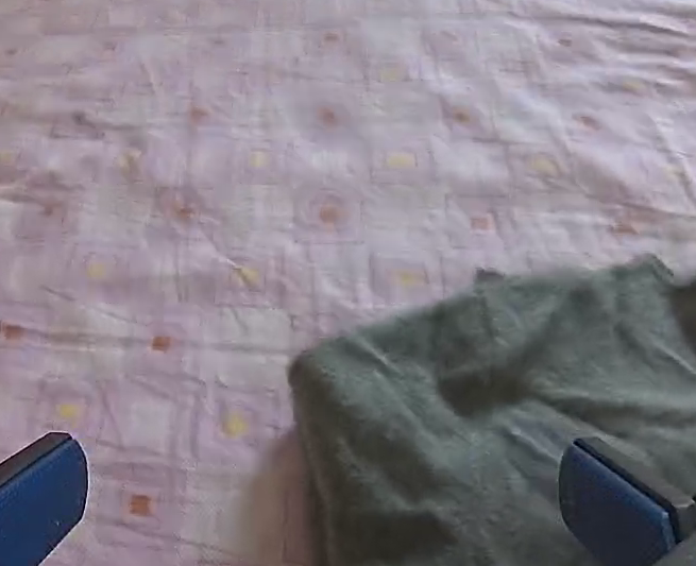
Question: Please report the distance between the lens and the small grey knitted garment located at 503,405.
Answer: 0.315 metres.

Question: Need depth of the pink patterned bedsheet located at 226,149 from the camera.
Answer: 0.461 metres.

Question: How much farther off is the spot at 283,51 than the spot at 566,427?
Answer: 0.223 metres.

